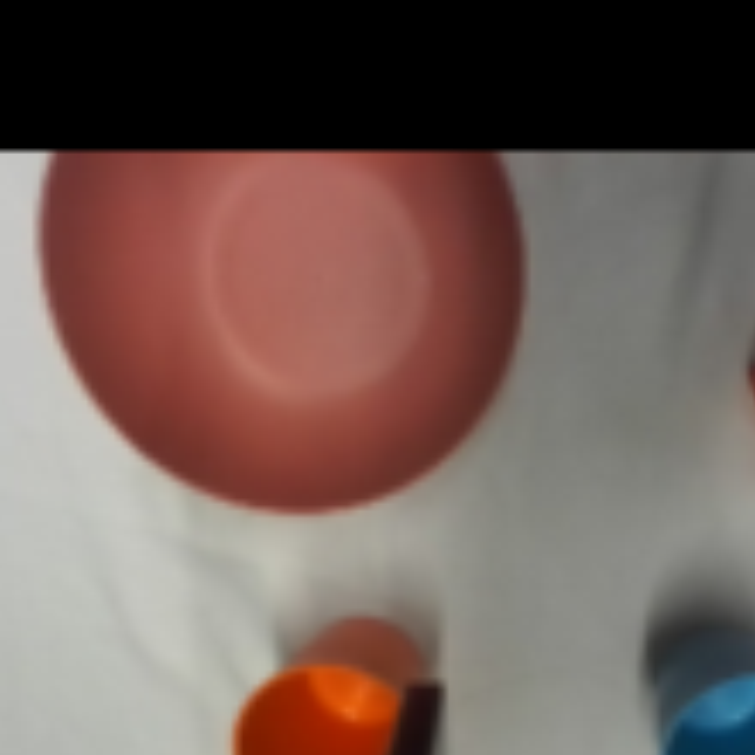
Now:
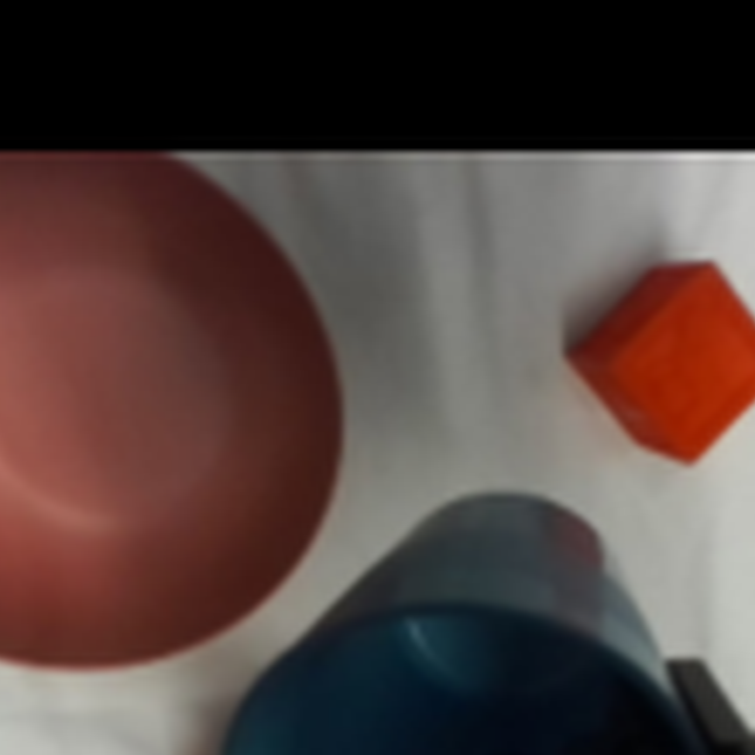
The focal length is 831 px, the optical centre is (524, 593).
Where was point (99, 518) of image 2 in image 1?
[280, 381]
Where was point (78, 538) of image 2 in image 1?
[260, 397]
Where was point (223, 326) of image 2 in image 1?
[442, 247]
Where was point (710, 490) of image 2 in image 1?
out of view
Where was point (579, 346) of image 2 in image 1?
out of view
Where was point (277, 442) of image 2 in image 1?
[454, 365]
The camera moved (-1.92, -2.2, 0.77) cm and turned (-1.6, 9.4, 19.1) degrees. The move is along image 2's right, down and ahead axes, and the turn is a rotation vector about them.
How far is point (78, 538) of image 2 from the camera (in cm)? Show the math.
Same point in image 1: (260, 397)
Lens distortion: small
Corrected for the turn = (260, 397) rotated by (1.6, -9.4, -19.1) degrees = (41, 486)
Disparity in y = 486 - 538 = -52 px
Pixels from centre = 486 - 593 = -107 px
Depth = (focal length * move down - pixels from centre * move ahead) / disparity = (831 * (-2.2) - (-107) * 0.77) / (-52) = (-1828.2 - (-82.39)) / (-52) = -1745.81 / (-52) = 33.6 cm
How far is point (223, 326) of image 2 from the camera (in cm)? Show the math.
Same point in image 1: (442, 247)
Lens distortion: small
Corrected for the turn = (442, 247) rotated by (1.6, -9.4, -19.1) degrees = (181, 276)
Disparity in y = 276 - 326 = -50 px
Pixels from centre = 276 - 593 = -317 px
Depth = (focal length * move down - pixels from centre * move ahead) / disparity = (831 * (-2.2) - (-317) * 0.77) / (-50) = (-1828.2 - (-244.09)) / (-50) = -1584.11 / (-50) = 31.7 cm
